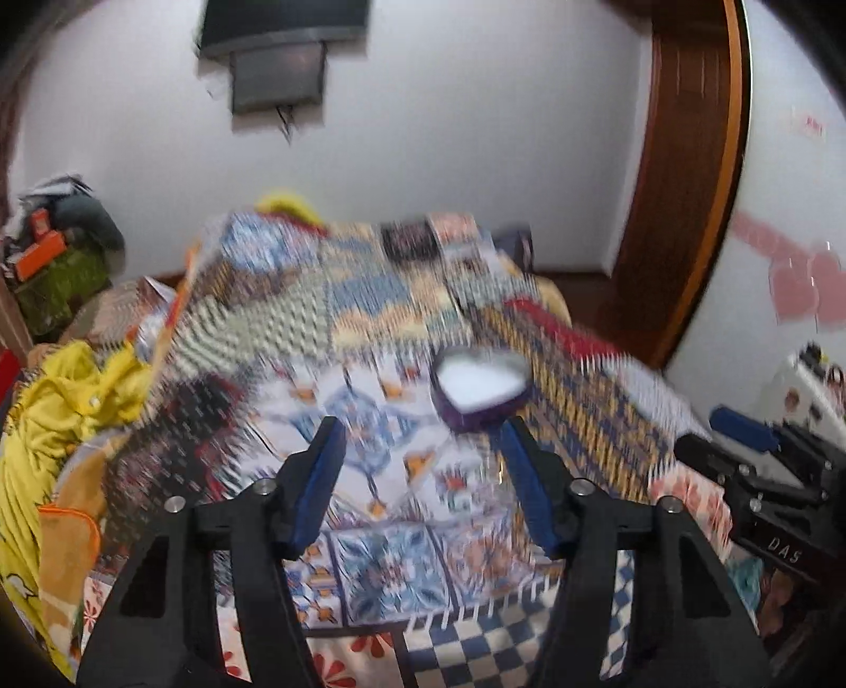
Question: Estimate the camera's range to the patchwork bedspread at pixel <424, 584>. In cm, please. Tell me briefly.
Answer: Its depth is about 15.1 centimeters.

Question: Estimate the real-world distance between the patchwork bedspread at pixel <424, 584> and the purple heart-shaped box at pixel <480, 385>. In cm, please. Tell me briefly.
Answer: 18.5 centimeters or so.

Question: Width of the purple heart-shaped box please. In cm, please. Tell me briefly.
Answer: Around 9.2 centimeters across.

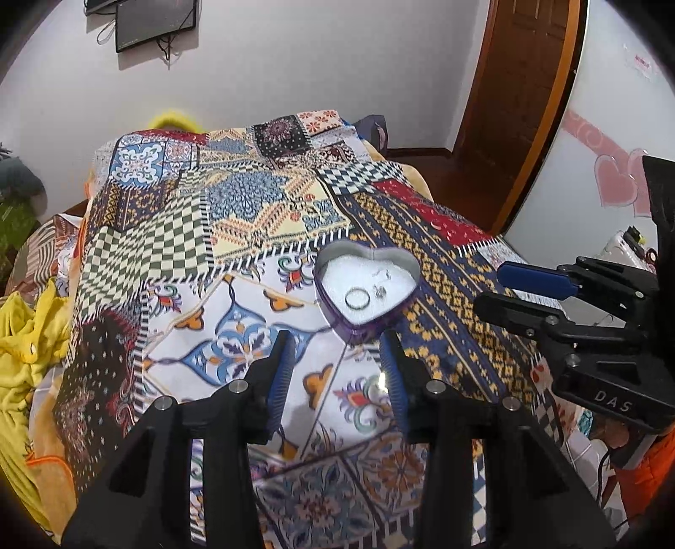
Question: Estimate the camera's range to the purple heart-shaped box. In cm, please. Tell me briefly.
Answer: Its depth is about 20.4 centimeters.

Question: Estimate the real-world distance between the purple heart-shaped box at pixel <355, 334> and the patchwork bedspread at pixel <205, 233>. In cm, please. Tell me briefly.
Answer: 21.7 centimeters or so.

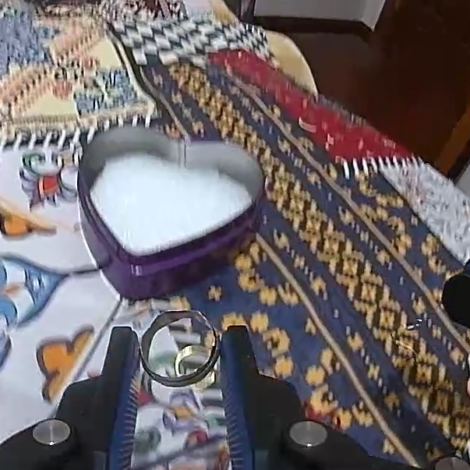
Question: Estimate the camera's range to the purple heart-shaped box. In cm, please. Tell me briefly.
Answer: Its depth is about 21.8 centimeters.

